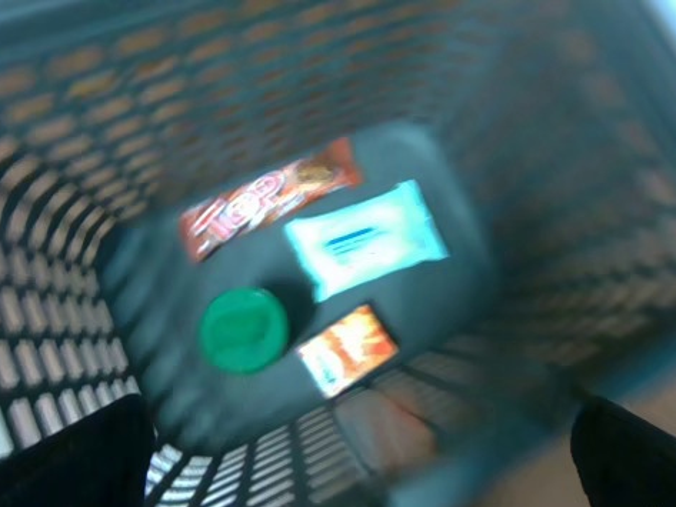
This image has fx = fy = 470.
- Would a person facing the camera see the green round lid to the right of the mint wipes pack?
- yes
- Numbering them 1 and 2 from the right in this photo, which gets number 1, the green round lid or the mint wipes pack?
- the mint wipes pack
